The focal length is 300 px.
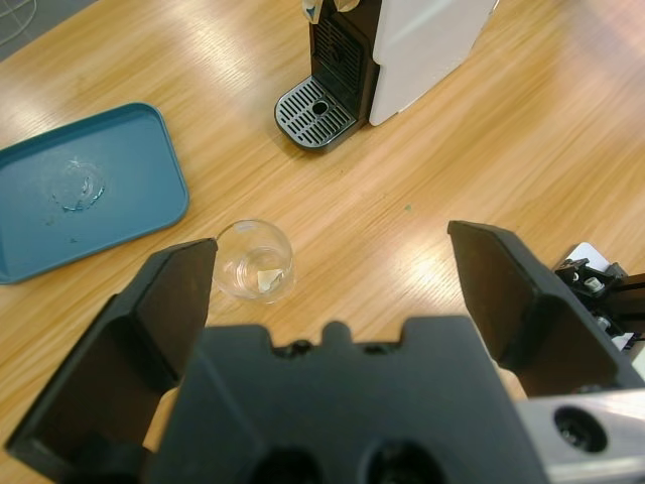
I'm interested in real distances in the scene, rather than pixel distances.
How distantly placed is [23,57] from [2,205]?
0.722 ft

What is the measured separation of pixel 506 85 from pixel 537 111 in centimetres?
5.5

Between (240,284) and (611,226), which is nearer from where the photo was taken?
(240,284)

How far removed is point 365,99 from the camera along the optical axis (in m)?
0.33

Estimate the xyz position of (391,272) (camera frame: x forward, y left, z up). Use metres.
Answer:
(0.345, -0.072, -0.013)

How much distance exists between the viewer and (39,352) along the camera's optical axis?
0.31 meters

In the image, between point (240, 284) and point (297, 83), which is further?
point (297, 83)

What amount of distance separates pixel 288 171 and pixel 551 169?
33.5 cm

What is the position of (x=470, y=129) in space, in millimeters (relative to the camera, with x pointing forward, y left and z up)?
(389, -183, 172)

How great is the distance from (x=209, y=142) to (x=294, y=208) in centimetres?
13.7

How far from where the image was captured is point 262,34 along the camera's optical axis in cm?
40.8

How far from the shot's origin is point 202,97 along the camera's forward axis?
38.4 centimetres

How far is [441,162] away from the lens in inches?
14.86

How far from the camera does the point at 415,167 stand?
37.5 centimetres

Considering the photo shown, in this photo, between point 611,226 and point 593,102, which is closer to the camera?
point 611,226

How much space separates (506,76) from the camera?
409 millimetres

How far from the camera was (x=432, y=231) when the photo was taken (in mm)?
358
